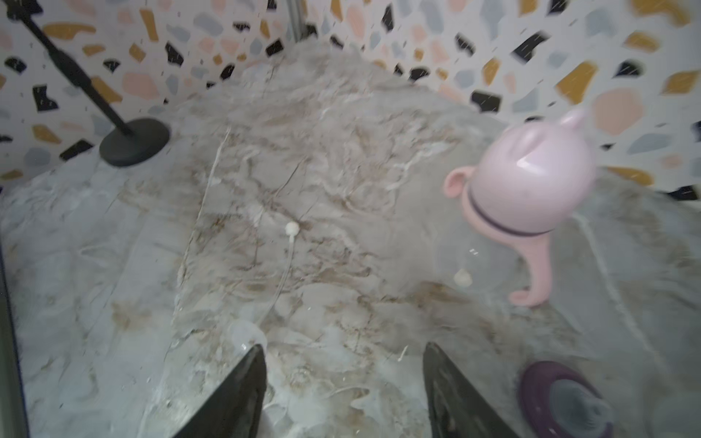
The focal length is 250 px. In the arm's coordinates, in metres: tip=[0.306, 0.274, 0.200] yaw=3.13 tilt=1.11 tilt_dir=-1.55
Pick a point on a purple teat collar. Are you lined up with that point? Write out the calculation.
Purple teat collar: pixel (565, 399)
Where the gripper would land if it went straight down: (358, 392)
Offset right in the image ≈ 0.180 m
Offset up in the image ≈ -0.005 m
Image right, in the arm's axes = (cos(yaw), sin(yaw)) = (cos(3.13), sin(3.13)) = (-1.000, 0.012)
Image up, in the arm's axes = (-sin(yaw), cos(yaw)) = (-0.012, -1.000)
Move = offset right × image right + offset up × image up = 0.180 × (-1.000, 0.012) + (-0.005) × (-0.012, -1.000) = (-0.180, 0.007) m
New position = tip + move = (0.306, 0.274) + (-0.180, 0.007) = (0.126, 0.281) m
Length of the move = √((-0.180)² + 0.007²) = 0.180 m
Lined up (within 0.02 m)? 0.180 ≥ 0.02, so no
